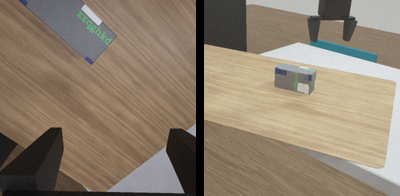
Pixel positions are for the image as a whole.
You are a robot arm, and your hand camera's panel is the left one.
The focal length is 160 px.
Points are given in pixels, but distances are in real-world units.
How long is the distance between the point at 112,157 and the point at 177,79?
0.547 feet

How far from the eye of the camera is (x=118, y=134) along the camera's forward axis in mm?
265

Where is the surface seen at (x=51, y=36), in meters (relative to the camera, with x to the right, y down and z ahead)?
(-0.061, -0.080, 0.208)

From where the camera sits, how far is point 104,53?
0.216 meters

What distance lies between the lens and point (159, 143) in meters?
0.270

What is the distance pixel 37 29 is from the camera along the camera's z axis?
0.674 feet

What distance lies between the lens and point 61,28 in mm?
159

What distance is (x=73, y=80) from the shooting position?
23.0 centimetres

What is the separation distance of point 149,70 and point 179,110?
0.261 ft

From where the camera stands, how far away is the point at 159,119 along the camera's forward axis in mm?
253

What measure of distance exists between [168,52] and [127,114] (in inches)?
4.13

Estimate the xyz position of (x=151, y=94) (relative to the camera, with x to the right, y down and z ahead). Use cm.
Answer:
(7.9, -0.5, 23.7)

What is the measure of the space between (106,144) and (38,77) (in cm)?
15.2

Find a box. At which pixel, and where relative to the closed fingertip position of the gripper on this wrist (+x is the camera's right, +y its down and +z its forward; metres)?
[74,25], offset (-0.034, -0.098, 0.054)

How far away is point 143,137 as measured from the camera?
266mm
